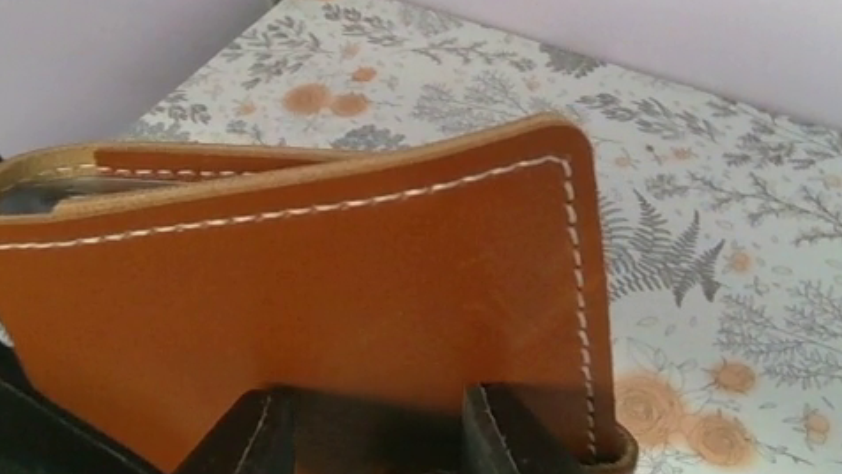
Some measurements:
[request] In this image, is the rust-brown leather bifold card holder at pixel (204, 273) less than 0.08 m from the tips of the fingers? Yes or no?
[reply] yes
